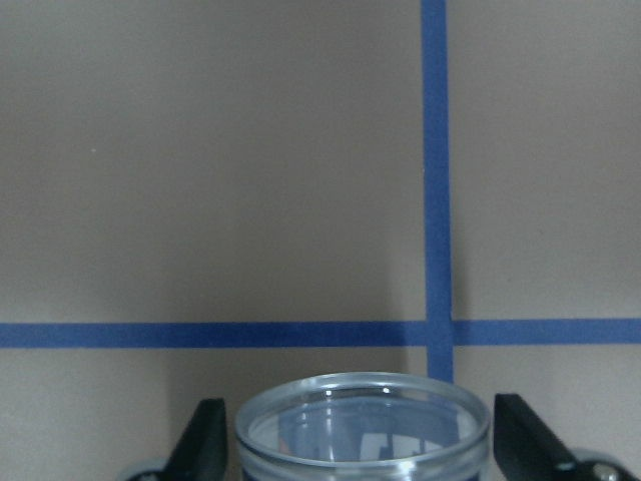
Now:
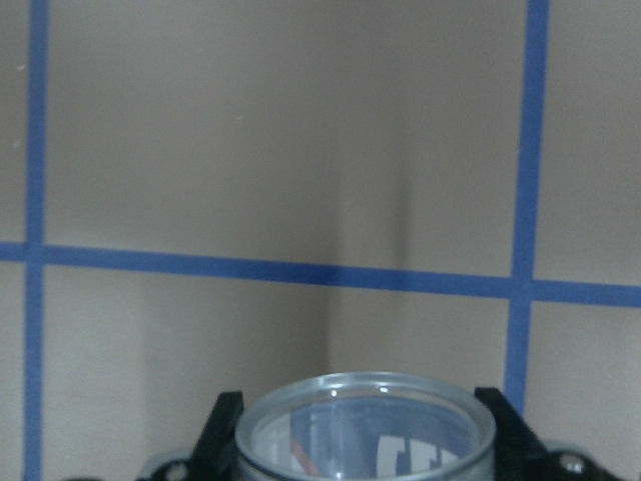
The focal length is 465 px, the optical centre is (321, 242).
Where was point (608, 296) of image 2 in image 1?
[539, 334]
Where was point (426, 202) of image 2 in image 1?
[321, 237]
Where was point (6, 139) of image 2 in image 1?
out of view
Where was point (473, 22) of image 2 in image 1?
[361, 24]
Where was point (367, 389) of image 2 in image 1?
moved
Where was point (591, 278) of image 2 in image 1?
[518, 314]
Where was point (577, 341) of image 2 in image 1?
[508, 389]
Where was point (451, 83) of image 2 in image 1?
[340, 96]
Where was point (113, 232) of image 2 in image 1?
out of view
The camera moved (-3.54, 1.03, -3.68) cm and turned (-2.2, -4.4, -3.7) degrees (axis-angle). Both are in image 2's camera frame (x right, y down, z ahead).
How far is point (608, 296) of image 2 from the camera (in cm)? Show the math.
Match in image 1: (539, 334)
Lens distortion: small
Without the rotation = (539, 334) rotated by (2.2, 4.4, 3.7) degrees = (576, 334)
Shift in y = 334 − 296 = 38 px
Pixels from centre = 334 − 242 = 92 px
Depth = (focal length × move down − pixels from centre × move ahead) / shift = (465 × 1.03 − 92 × (-3.68)) / 38 = (478.95 − (-338.56)) / 38 = 817.51 / 38 = 21.5 cm
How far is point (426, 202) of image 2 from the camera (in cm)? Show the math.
Match in image 1: (321, 237)
Lens distortion: small
Without the rotation = (321, 237) rotated by (2.2, 4.4, 3.7) degrees = (358, 220)
Shift in x = 358 − 426 = -68 px
Pixels from centre = 358 − 321 = 37 px
Depth = (focal length × move right − pixels from centre × move ahead) / shift = (465 × (-3.54) − 37 × (-3.68)) / (-68) = (-1646.1 − (-136.16)) / (-68) = -1509.94 / (-68) = 22.2 cm
